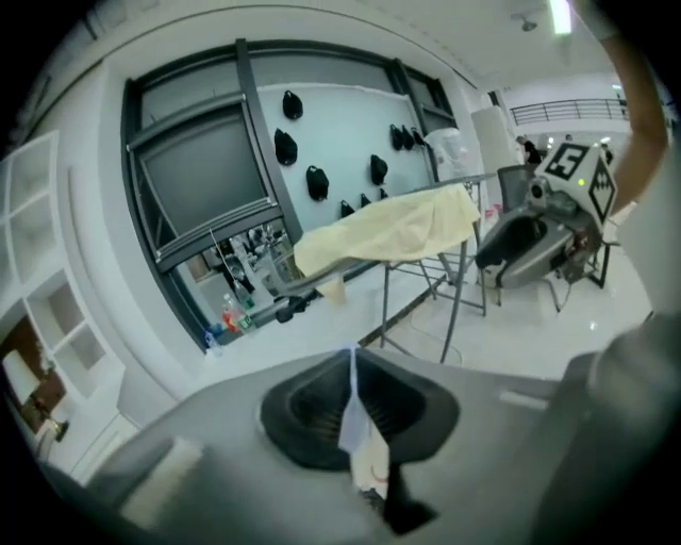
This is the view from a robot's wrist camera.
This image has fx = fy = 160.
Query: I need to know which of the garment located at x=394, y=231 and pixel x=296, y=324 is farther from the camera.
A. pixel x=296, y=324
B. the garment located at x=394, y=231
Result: A
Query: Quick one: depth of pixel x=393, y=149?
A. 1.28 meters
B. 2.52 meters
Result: A
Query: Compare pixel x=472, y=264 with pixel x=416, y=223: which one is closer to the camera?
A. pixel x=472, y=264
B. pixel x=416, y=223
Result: B
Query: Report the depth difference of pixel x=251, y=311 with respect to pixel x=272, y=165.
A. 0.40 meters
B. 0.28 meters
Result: B
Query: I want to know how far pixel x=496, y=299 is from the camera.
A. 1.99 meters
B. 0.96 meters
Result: B
